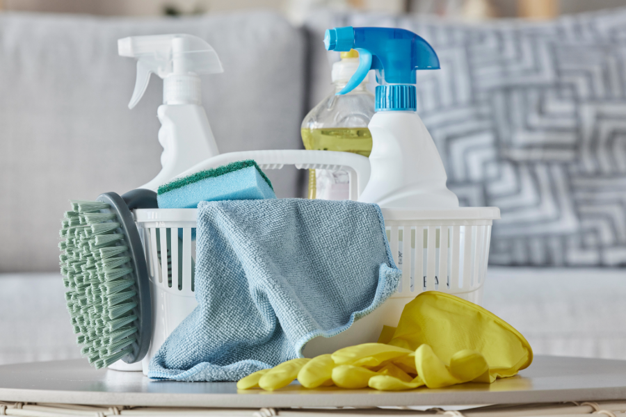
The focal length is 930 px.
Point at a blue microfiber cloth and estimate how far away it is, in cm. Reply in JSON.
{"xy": [275, 284], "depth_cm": 73.8}
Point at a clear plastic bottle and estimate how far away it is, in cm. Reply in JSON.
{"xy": [338, 128], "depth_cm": 99.3}
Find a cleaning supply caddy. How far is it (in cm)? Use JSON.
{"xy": [378, 180], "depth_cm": 86.1}
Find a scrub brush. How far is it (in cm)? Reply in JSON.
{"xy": [108, 276], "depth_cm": 79.4}
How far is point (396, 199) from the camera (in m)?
0.851
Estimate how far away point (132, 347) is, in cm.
82.8
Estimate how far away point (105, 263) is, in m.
0.794
